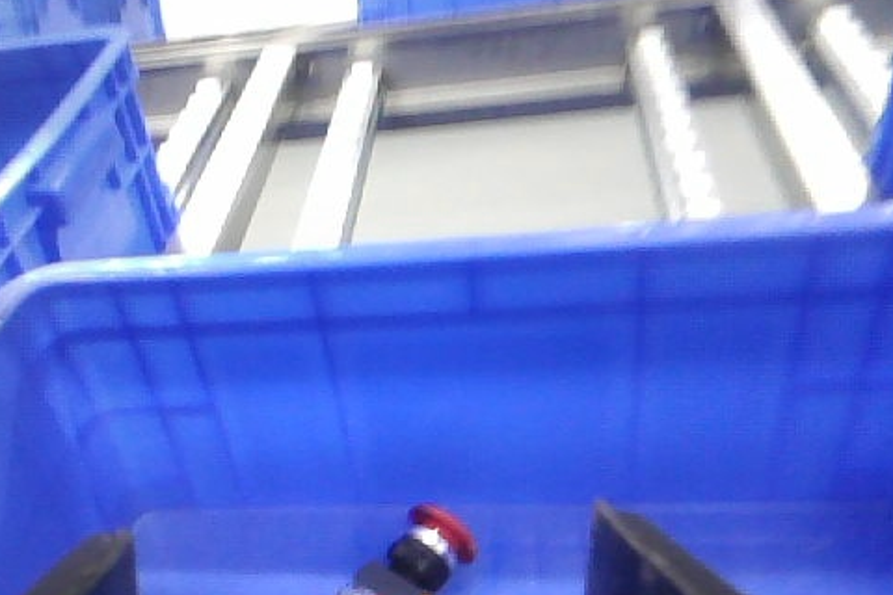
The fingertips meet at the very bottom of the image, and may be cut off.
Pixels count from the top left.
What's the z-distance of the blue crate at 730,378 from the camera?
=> approx. 406 millimeters
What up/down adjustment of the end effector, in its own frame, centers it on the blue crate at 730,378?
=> 88 millimeters down
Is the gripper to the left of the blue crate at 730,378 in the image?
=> yes
